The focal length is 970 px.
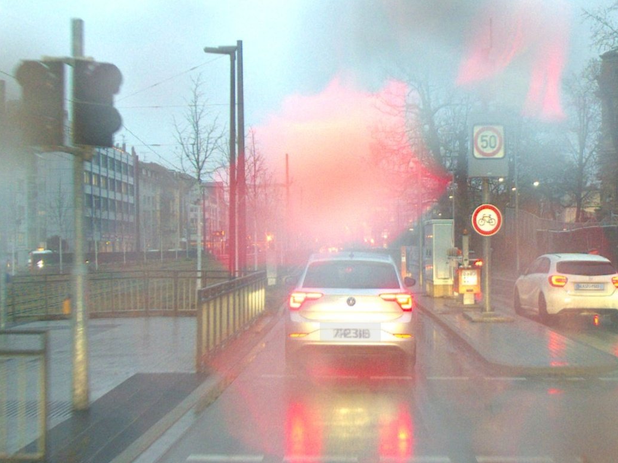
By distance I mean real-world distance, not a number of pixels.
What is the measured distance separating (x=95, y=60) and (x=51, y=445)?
364cm

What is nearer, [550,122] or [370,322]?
[370,322]

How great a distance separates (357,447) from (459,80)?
30.6ft

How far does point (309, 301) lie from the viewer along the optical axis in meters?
11.6

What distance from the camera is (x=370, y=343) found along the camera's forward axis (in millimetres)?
11510

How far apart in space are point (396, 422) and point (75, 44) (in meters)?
5.53

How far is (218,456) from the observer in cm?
702

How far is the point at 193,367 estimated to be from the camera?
12.0 m

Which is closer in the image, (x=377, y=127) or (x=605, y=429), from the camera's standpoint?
(x=605, y=429)

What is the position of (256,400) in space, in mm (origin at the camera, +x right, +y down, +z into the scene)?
(-617, 1906, 11463)

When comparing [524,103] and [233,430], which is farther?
[524,103]

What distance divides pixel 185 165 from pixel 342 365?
14.1 meters

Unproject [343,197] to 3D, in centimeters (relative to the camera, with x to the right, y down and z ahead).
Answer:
(41, -39, 1161)

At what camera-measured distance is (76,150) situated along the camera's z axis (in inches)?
351

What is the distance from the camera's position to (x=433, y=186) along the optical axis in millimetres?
18990

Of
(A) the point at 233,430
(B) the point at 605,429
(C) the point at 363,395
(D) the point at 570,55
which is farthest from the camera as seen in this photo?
(D) the point at 570,55

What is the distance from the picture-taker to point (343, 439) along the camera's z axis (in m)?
11.5

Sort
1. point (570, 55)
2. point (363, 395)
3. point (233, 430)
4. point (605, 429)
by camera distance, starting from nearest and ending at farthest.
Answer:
point (605, 429)
point (233, 430)
point (363, 395)
point (570, 55)

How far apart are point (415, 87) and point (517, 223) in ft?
10.7

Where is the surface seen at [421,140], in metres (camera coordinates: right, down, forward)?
(2.22, -1.70, 18.96)

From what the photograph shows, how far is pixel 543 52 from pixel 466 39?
1.50 meters

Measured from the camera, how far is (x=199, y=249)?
24362mm

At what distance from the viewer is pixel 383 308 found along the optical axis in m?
11.6
